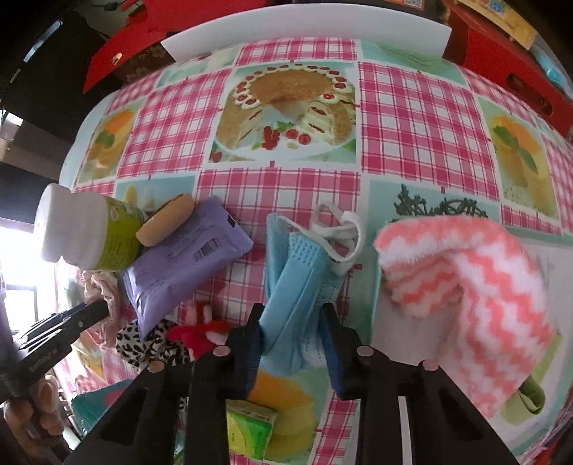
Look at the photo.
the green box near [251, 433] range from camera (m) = 0.110
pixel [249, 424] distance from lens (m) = 0.111
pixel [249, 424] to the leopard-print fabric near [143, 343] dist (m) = 0.090
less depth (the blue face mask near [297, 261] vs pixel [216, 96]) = blue face mask near [297, 261]
